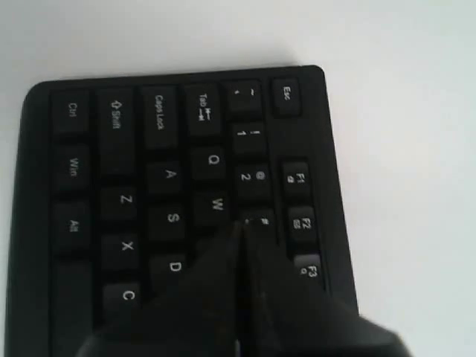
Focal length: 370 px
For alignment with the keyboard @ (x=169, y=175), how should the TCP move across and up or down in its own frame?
3.0 cm left and 1.4 cm up
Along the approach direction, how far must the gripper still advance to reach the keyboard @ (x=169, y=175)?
roughly 4.3 cm
